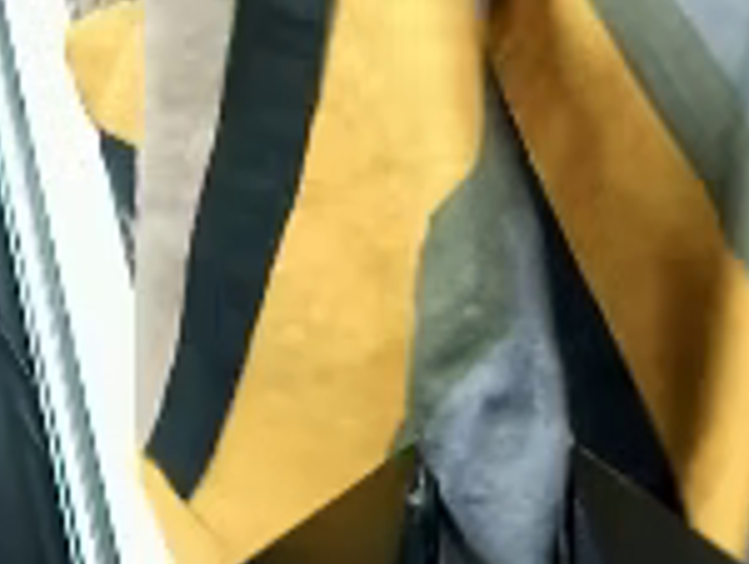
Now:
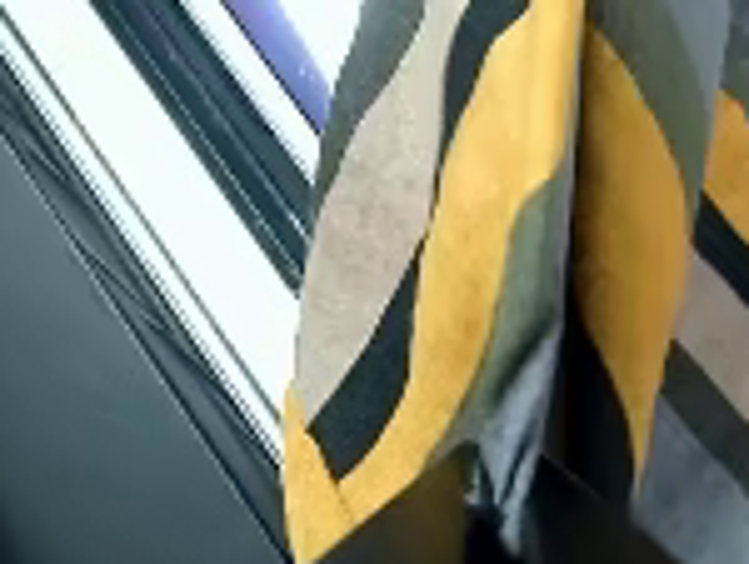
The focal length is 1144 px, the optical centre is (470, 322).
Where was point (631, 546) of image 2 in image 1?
on the gripper
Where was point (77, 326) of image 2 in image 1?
out of view
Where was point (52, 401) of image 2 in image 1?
out of view
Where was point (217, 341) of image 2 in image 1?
[40, 331]
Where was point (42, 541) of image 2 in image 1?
out of view
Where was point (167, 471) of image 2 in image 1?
out of view
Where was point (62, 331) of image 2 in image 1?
out of view
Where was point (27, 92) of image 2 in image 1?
out of view
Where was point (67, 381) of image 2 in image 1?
out of view
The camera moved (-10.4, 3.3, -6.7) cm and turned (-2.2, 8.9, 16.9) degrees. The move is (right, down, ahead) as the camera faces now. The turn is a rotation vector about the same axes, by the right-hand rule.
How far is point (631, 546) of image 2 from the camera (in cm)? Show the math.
Same point in image 1: it moves with the camera, so can't triangulate
Depth ≈ 12.5 cm
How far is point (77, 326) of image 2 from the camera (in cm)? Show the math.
Same point in image 1: out of view, so can't triangulate
Depth ≈ 43.0 cm
